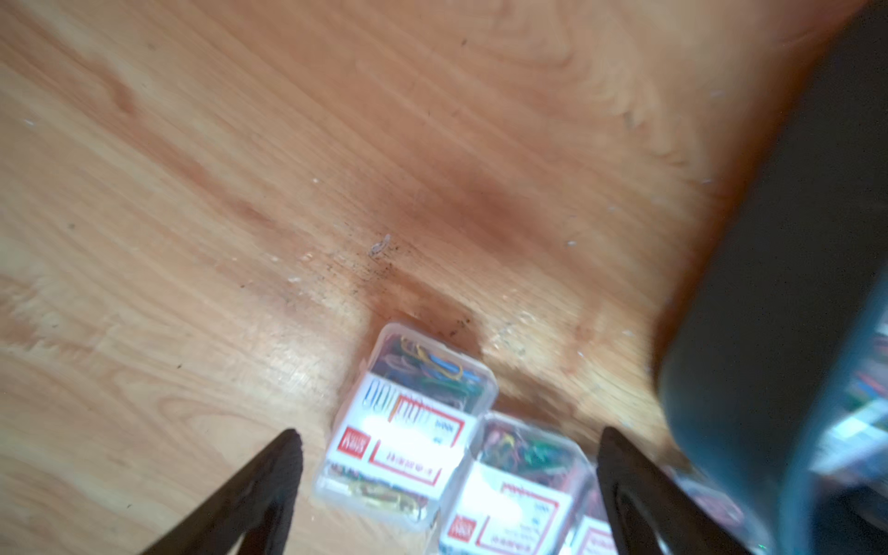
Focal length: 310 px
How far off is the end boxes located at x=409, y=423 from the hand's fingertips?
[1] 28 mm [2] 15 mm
1

